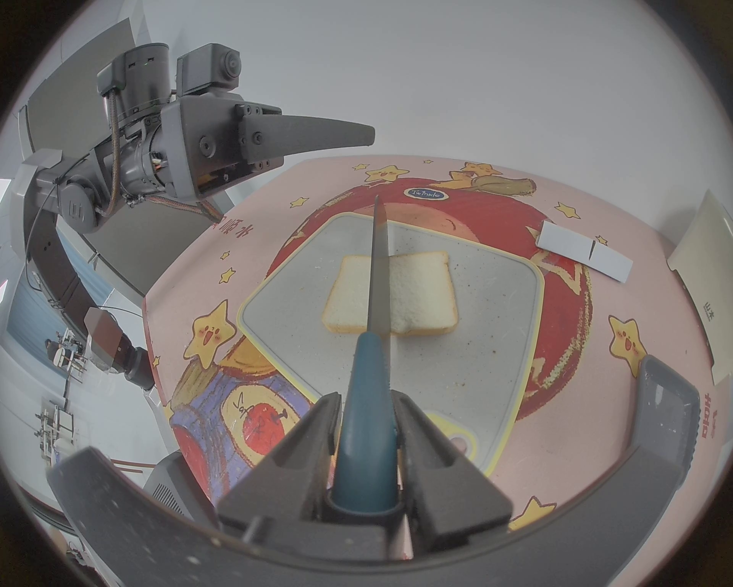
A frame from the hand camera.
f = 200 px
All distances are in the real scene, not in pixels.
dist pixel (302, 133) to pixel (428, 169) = 31 cm
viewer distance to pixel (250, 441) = 12 cm
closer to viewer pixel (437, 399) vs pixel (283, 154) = pixel (283, 154)
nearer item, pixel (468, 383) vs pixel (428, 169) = pixel (468, 383)
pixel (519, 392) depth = 10 cm
